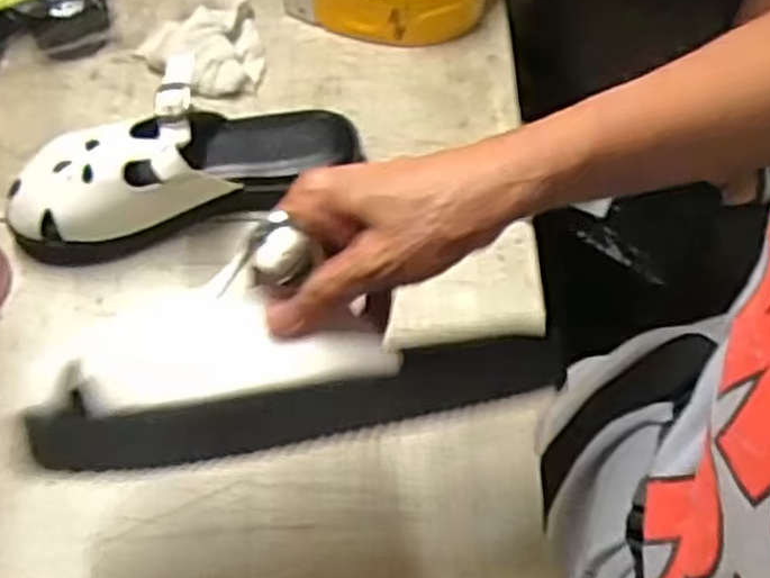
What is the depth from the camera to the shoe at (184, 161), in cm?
58.8
